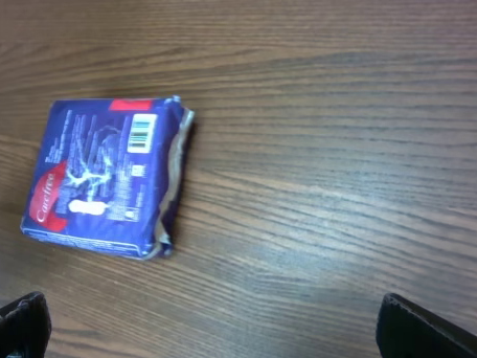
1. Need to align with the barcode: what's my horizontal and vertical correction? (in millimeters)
55 millimeters to the left and 6 millimeters up.
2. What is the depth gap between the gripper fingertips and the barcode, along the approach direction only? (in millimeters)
193 millimeters or so.
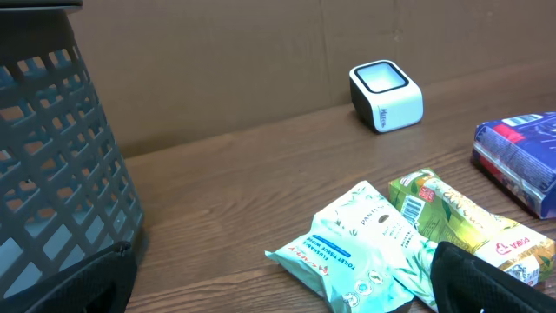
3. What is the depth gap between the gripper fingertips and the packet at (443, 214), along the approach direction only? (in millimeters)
136 millimeters or so.
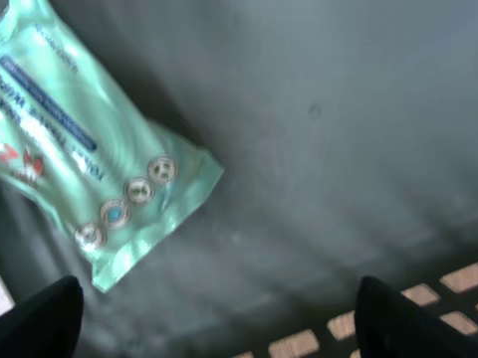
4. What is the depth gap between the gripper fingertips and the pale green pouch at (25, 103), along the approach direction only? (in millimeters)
59 millimeters or so.
